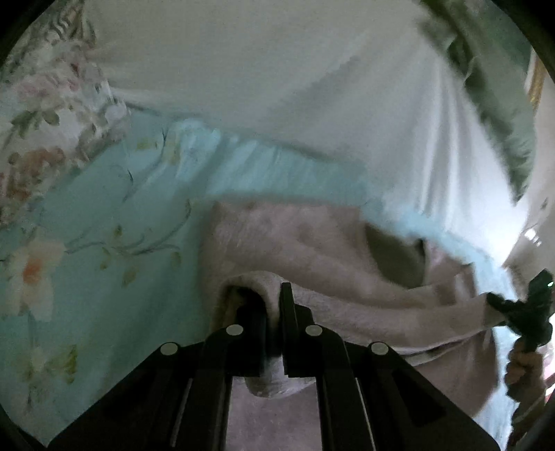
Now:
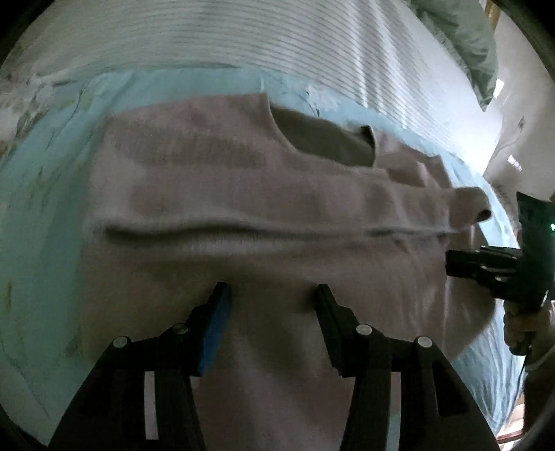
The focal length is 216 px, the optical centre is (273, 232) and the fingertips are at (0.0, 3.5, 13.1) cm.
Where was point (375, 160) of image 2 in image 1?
[425, 275]
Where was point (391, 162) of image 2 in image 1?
[436, 276]
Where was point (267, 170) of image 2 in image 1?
[361, 300]
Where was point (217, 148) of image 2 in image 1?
[326, 273]
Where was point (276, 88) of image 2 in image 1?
[361, 197]
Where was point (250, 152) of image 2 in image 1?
[353, 282]
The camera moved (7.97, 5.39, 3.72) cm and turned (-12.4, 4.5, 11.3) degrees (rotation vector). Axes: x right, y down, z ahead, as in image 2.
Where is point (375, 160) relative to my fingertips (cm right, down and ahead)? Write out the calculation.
In image 1: (425, 275)
Lens distortion: too large to triangulate
Estimated depth ≈ 23.2 cm
Right of the camera ≈ 12.6 cm
Down from the camera ≈ -8.9 cm
Offset = (right, down, depth) − fingertips = (12.6, -8.9, 23.2) − (0.0, 3.5, 13.1) = (12.6, -12.4, 10.1) cm
Between the fingers? no
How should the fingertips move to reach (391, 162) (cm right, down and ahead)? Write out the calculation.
In image 1: (436, 276)
Lens distortion: too large to triangulate
Estimated depth ≈ 24.2 cm
Right of the camera ≈ 15.6 cm
Down from the camera ≈ -9.3 cm
Offset = (right, down, depth) − fingertips = (15.6, -9.3, 24.2) − (0.0, 3.5, 13.1) = (15.6, -12.8, 11.1) cm
Between the fingers? no
